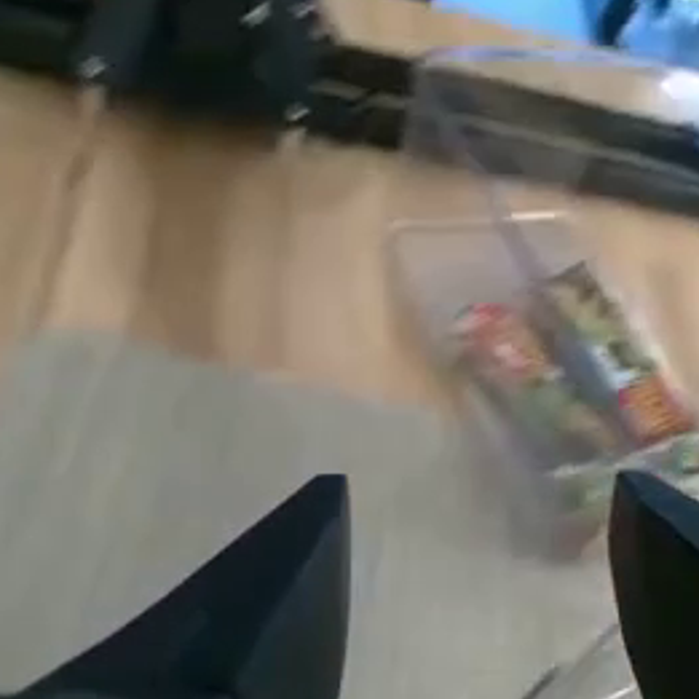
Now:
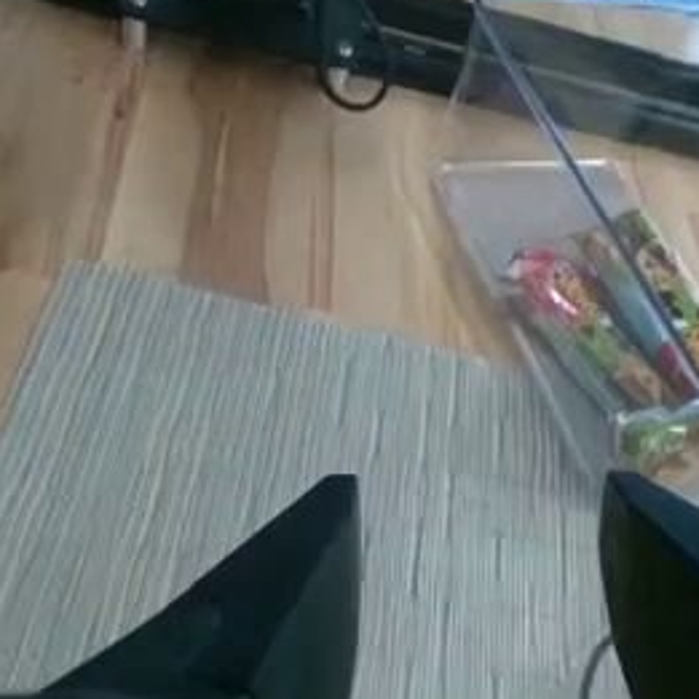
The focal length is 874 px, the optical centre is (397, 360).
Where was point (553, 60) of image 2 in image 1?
[503, 117]
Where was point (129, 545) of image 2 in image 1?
[67, 610]
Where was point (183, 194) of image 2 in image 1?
[134, 257]
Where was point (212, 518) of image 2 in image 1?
[153, 581]
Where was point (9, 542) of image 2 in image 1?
out of view
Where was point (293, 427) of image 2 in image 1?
[237, 487]
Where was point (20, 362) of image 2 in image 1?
out of view
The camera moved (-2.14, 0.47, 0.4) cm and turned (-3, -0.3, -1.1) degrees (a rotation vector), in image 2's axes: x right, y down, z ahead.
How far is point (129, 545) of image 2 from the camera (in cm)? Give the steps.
Match in image 1: (67, 610)
Lens distortion: small
With the camera's turn undone = (67, 610) rotated by (3, 0.3, 1.1) degrees = (72, 555)
Parallax in x = 72 - 129 = -57 px
Pixels from centre = 72 - 397 = -325 px
Depth = (focal length * move right - pixels from centre * move ahead) / parallax = (874 * (-2.14) - (-325) * 0.4) / (-57) = (-1870.36 - (-130)) / (-57) = -1740.36 / (-57) = 30.5 cm
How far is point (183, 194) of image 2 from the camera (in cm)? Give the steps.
Match in image 1: (134, 257)
Lens distortion: small
With the camera's turn undone = (134, 257) rotated by (3, 0.3, 1.1) degrees = (139, 205)
Parallax in x = 139 - 183 = -44 px
Pixels from centre = 139 - 397 = -258 px
Depth = (focal length * move right - pixels from centre * move ahead) / parallax = (874 * (-2.14) - (-258) * 0.4) / (-44) = (-1870.36 - (-103.2)) / (-44) = -1767.16 / (-44) = 40.2 cm
